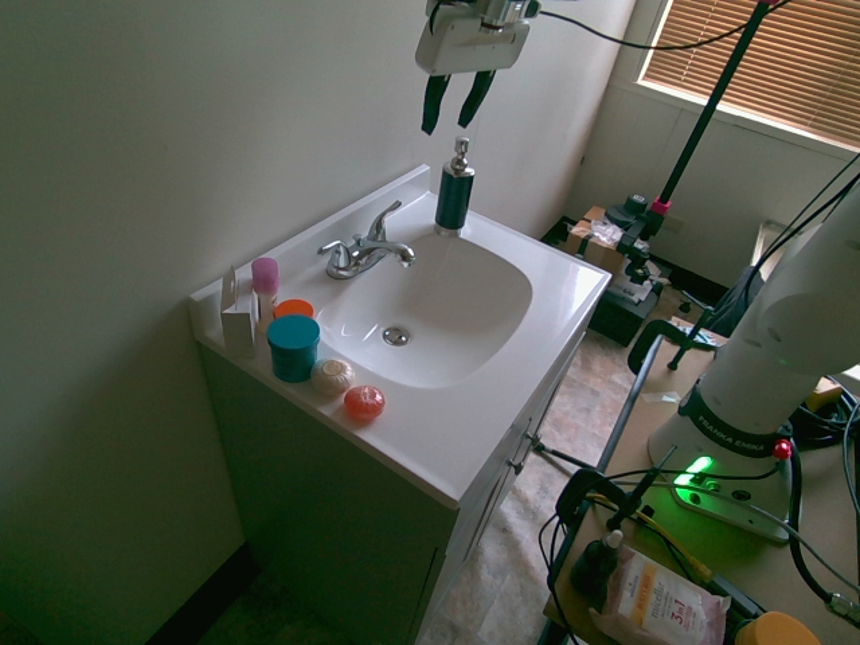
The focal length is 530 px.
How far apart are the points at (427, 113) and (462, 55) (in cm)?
9.8
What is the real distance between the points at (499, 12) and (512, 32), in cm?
9.4
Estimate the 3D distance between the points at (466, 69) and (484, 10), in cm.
8.3
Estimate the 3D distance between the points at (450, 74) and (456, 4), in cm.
9.2
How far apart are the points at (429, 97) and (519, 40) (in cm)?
16.6
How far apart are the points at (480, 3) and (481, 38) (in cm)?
5.5
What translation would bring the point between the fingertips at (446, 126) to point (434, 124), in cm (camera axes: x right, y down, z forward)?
-2.0, 1.3, -4.6
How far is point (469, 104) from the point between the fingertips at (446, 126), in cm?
5.2
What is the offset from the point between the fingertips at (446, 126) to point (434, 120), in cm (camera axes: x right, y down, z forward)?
-2.0, 0.9, -5.2
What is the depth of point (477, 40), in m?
0.738
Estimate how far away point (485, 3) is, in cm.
68.6
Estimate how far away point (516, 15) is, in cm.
71.8
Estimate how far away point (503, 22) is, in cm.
70.8
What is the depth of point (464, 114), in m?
0.866
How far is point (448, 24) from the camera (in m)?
0.675
